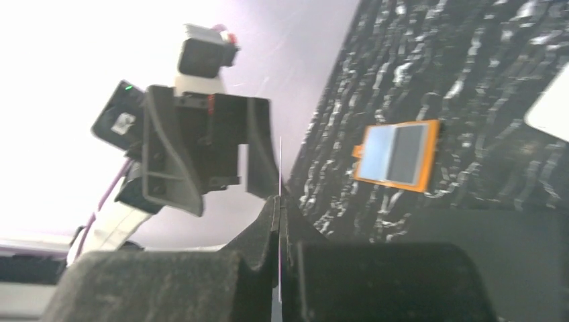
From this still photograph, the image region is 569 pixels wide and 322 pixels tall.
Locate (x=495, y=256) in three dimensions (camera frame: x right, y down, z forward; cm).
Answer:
(20.6, 9.0, 28.1)

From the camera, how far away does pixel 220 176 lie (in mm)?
302

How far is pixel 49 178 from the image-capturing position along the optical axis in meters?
0.686

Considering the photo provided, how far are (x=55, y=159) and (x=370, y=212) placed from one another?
0.715 meters

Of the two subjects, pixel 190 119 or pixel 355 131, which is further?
pixel 355 131

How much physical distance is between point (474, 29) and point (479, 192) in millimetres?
226

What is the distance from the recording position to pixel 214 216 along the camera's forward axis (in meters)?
0.876

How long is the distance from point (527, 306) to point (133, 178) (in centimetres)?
42.4

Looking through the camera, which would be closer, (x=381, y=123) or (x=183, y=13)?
(x=381, y=123)

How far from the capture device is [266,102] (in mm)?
308

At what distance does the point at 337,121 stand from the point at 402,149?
22.8cm

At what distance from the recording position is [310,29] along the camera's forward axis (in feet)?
2.444

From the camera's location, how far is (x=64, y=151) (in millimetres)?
675

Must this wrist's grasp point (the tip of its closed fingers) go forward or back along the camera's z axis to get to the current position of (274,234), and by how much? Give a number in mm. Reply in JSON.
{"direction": "back", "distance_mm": 58}

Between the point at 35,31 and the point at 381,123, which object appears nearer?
the point at 381,123

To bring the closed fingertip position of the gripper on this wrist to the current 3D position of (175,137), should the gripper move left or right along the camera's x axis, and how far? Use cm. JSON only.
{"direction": "left", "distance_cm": 8.8}

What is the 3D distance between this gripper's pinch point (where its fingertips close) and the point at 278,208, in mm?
29

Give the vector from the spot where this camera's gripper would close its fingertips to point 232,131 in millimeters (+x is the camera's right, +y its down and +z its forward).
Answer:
(-52, -52, 151)

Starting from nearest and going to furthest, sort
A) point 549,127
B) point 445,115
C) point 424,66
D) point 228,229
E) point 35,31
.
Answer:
1. point 549,127
2. point 445,115
3. point 424,66
4. point 35,31
5. point 228,229

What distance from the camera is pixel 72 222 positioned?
73.9 cm

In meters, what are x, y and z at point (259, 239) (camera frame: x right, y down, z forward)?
(-0.008, 0.022, 0.086)

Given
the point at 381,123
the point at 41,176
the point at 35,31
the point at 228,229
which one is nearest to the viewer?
the point at 381,123

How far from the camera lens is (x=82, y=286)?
31 millimetres

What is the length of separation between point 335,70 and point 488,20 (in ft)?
1.244

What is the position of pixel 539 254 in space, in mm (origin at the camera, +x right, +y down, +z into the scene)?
(222, 79, 251)

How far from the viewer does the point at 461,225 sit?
0.320 m

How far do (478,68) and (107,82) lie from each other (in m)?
0.708
